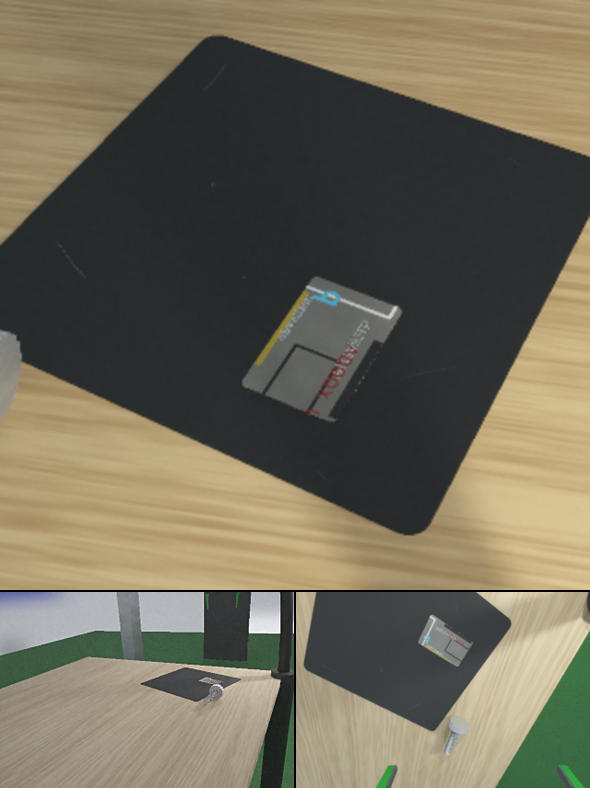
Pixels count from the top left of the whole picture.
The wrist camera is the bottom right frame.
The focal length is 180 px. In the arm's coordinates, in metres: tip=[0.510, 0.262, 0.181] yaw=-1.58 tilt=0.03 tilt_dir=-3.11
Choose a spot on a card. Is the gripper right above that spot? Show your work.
Card: pixel (444, 641)
Going straight down, the gripper lands at: (464, 649)
Error right in the image: about -0.036 m
Error up in the image: about 0.016 m
Image right, in the arm's axes = (cos(yaw), sin(yaw)) = (cos(-1.58), sin(-1.58)) = (-0.009, -1.000)
Image up, in the arm's axes = (-sin(yaw), cos(yaw)) = (1.000, -0.009)
Move = error right * image right + error up * image up = -0.036 * (-0.009, -1.000) + 0.016 * (1.000, -0.009) = (0.016, 0.036) m
Goal = tip + move = (0.510, 0.262) + (0.016, 0.036) = (0.526, 0.298) m
Distance to move = sqrt(0.016^2 + 0.036^2) = 0.039 m
Lined up (within 0.02 m)? 0.039 >= 0.02, so no
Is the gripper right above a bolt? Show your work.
Bolt: pixel (458, 727)
Going straight down, the gripper lands at: (464, 649)
Error right in the image: about -0.012 m
Error up in the image: about -0.148 m
Image right, in the arm's axes = (cos(yaw), sin(yaw)) = (cos(-1.58), sin(-1.58)) = (-0.009, -1.000)
Image up, in the arm's axes = (-sin(yaw), cos(yaw)) = (1.000, -0.009)
Move = error right * image right + error up * image up = -0.012 * (-0.009, -1.000) + (-0.148) * (1.000, -0.009) = (-0.148, 0.013) m
Goal = tip + move = (0.510, 0.262) + (-0.148, 0.013) = (0.362, 0.275) m
Distance to move = sqrt((-0.148)^2 + 0.013^2) = 0.149 m
Lined up (within 0.02 m)? 0.149 >= 0.02, so no
